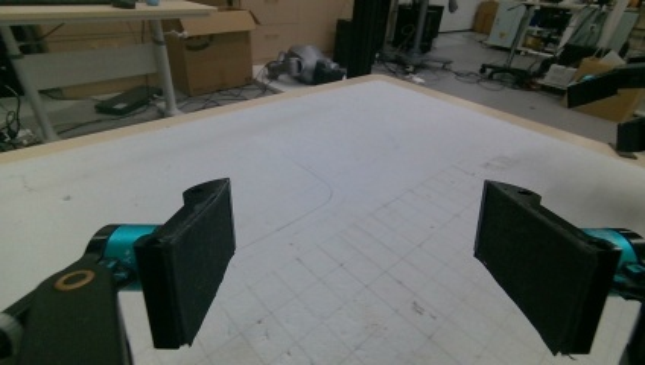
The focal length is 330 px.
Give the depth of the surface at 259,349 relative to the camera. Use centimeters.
17.5

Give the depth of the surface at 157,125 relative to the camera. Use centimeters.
40.1

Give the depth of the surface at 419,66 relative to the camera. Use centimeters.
327.2

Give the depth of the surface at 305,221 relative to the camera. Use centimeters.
26.5

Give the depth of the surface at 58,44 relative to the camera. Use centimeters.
161.1

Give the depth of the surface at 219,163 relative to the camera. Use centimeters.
33.1

